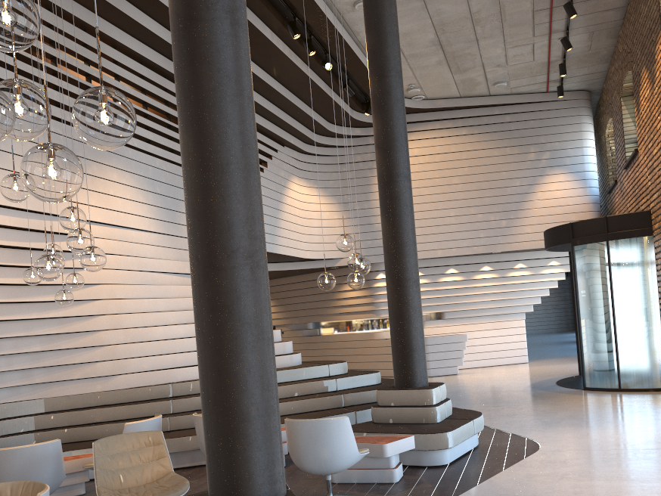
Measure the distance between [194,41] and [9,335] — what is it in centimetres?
505

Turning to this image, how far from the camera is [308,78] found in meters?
12.1

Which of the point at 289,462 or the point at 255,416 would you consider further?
the point at 289,462

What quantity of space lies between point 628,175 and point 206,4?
10.9 meters

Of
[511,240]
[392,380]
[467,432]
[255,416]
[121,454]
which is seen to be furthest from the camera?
[511,240]

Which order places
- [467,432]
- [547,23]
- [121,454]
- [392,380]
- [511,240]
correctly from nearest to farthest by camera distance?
[121,454] → [467,432] → [392,380] → [547,23] → [511,240]

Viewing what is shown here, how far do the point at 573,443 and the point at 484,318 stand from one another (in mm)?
9597

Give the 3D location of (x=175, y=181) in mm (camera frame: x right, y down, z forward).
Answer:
(-2222, -946, 9656)

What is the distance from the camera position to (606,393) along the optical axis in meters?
10.3

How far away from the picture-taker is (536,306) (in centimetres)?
3100

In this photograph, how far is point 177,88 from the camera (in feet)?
10.7

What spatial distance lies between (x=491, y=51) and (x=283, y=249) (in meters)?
5.36

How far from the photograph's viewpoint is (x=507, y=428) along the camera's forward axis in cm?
807

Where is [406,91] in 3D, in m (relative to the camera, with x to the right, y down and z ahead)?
(1.59, -3.26, 14.39)

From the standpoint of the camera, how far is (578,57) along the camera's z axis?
13291mm

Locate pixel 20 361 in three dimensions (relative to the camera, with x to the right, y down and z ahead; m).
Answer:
(-3.40, 1.24, 7.20)

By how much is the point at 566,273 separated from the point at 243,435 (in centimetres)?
2991

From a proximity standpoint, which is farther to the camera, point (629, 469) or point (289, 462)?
point (289, 462)

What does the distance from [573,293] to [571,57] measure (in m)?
4.54

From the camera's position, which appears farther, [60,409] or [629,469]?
[60,409]

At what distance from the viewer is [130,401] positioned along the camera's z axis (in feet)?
25.4

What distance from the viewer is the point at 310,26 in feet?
35.3

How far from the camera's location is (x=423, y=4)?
10482 mm
